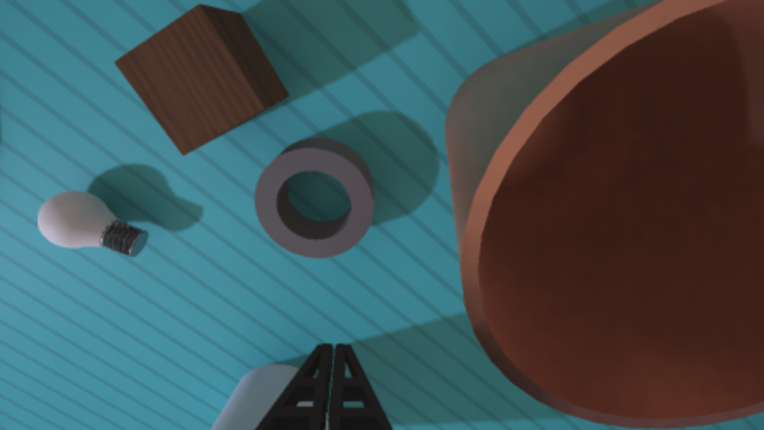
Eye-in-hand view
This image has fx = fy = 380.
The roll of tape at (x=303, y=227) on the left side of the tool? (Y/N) Y.
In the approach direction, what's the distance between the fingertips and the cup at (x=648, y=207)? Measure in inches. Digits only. 0.3
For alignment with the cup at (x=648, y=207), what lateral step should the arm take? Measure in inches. 4.0 right
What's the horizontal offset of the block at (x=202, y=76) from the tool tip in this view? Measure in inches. 1.7 left
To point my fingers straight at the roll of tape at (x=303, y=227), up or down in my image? up
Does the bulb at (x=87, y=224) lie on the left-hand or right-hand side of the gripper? left
